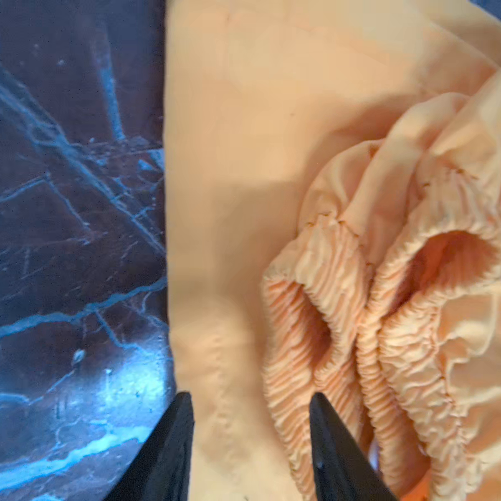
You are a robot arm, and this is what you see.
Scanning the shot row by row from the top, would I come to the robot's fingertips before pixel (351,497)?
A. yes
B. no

A

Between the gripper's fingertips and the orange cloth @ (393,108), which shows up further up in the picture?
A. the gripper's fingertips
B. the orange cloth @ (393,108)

B

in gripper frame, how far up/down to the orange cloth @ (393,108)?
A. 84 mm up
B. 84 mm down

A

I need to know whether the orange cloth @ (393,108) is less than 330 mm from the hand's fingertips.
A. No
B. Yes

B

